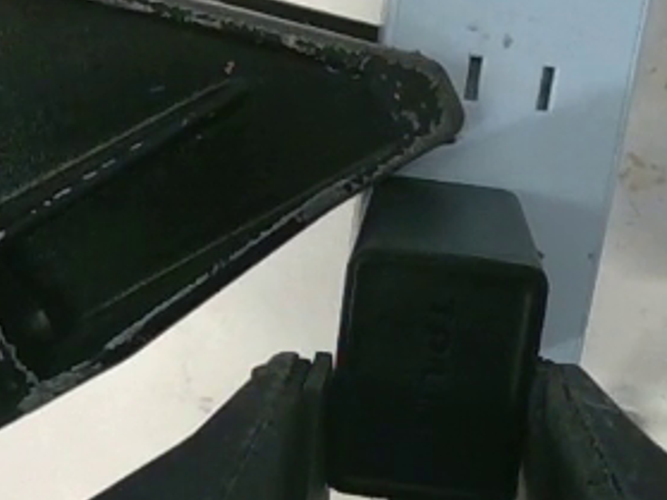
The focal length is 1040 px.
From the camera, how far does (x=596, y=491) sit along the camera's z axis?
0.300 feet

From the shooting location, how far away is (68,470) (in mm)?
476

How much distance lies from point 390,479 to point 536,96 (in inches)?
2.77

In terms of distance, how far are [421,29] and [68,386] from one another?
8.0 cm

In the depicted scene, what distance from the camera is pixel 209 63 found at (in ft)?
0.52

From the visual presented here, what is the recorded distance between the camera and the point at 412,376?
13.9 cm

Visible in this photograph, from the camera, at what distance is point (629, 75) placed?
0.561 feet

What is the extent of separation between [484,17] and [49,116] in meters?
0.07

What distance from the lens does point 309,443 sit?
13.5 cm

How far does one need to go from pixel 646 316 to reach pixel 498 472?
0.389 feet

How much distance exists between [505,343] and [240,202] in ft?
0.16

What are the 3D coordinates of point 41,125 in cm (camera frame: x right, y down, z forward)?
(-4.1, -1.8, 15.3)

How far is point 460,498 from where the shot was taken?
142mm

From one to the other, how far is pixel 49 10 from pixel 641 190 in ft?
0.48

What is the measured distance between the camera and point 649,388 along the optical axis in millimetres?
247

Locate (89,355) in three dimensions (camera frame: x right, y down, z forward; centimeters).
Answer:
(-3.4, 1.5, 15.3)

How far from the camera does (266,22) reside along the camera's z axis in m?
0.16

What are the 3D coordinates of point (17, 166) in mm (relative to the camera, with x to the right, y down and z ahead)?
(-44, -12, 153)
